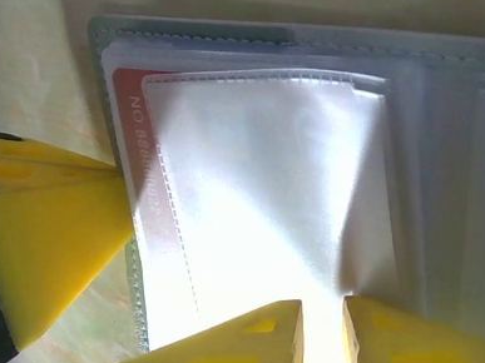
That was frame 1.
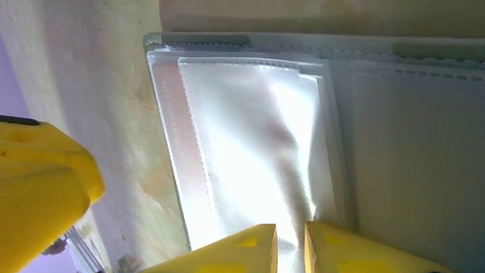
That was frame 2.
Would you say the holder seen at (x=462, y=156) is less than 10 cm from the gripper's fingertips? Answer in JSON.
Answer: {"result": true}
